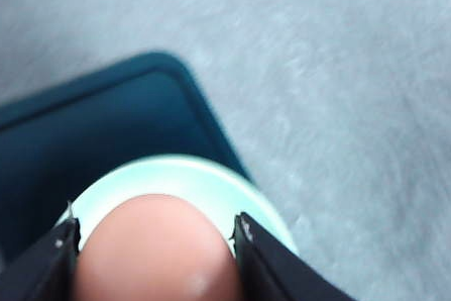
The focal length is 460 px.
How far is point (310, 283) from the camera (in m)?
0.090
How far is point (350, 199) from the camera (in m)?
0.335
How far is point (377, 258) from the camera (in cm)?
32.3
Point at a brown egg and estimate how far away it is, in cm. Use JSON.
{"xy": [157, 296], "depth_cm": 9.8}
